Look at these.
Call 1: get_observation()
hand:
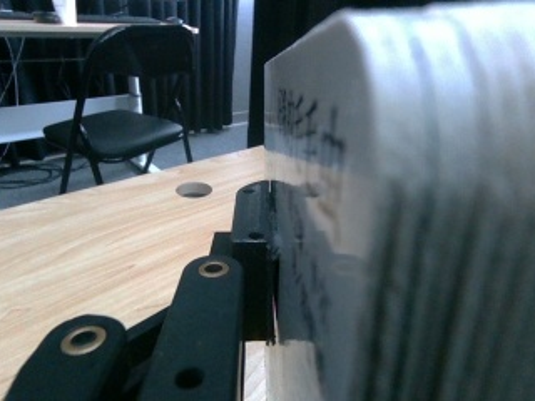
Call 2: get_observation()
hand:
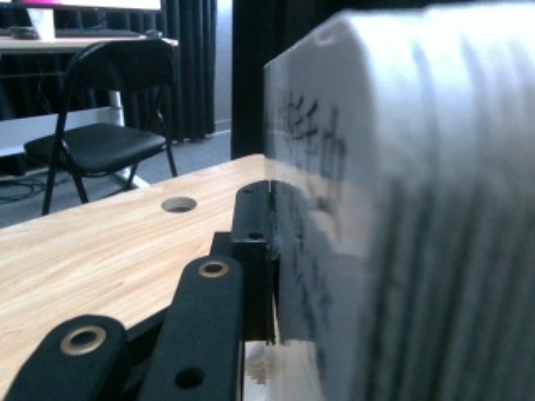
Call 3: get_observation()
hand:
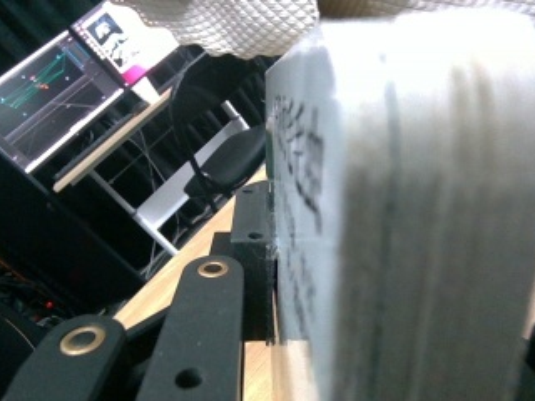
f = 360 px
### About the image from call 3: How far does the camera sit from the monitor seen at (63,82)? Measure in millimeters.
1607 millimeters

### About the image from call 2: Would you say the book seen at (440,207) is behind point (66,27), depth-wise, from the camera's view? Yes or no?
No

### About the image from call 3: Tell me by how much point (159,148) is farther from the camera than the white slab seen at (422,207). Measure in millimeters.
1984 millimeters

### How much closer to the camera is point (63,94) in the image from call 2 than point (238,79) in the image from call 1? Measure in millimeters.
1673 millimeters

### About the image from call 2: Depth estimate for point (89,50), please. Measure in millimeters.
933 millimeters

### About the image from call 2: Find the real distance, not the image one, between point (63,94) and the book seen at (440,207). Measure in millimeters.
1109 millimeters

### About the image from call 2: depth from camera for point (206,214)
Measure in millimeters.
493 millimeters

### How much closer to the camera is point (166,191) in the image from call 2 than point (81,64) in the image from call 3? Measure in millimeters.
1102 millimeters

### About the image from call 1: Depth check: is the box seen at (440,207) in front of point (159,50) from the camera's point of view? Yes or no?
Yes

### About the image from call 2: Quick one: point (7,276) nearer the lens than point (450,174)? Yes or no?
No

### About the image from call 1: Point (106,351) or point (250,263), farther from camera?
Point (250,263)

